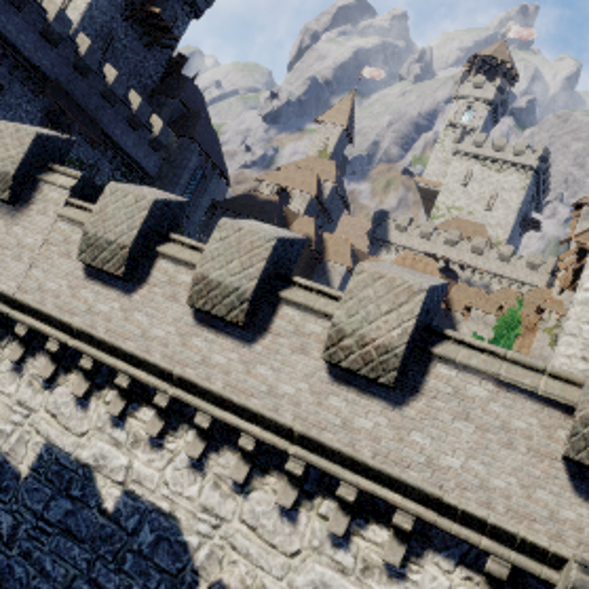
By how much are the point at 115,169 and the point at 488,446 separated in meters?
39.2

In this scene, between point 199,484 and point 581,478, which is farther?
point 199,484

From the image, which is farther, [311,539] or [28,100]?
[28,100]

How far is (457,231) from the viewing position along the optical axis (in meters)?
76.6

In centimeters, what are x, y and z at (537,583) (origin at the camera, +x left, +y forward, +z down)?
(-361, 1057, 430)

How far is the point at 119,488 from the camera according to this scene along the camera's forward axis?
518 inches

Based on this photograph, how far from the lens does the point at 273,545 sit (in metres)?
11.9

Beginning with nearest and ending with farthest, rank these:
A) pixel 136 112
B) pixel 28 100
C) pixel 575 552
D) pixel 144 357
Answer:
pixel 575 552
pixel 144 357
pixel 28 100
pixel 136 112

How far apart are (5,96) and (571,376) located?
3435 cm

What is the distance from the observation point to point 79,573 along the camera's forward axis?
12870 mm

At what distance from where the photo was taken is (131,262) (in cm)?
1386

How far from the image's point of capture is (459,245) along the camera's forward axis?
76554mm

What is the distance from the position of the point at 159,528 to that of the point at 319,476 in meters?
3.21

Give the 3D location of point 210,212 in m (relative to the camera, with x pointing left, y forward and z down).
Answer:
(8.50, 66.57, -8.29)

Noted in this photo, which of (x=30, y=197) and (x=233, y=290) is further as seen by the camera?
(x=30, y=197)

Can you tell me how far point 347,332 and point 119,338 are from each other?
4.89 meters

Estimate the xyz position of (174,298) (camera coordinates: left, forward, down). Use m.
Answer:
(2.45, 13.55, 0.06)

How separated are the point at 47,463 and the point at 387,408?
23.5 ft

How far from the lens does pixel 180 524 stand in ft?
41.2

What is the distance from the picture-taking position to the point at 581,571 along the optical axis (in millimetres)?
9867

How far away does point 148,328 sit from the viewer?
13517mm

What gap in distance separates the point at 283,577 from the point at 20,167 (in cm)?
1063

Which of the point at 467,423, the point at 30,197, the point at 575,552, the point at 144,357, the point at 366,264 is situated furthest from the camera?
the point at 30,197
